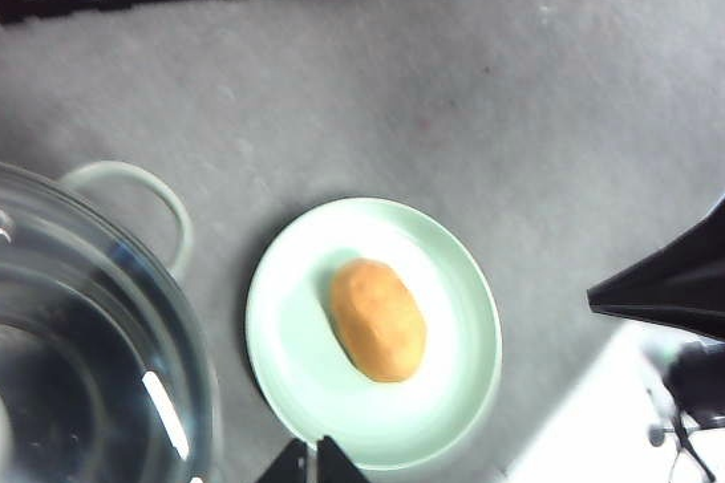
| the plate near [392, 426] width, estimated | 8.1 inches |
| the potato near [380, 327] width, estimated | 2.4 inches |
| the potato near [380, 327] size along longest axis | 3.7 inches |
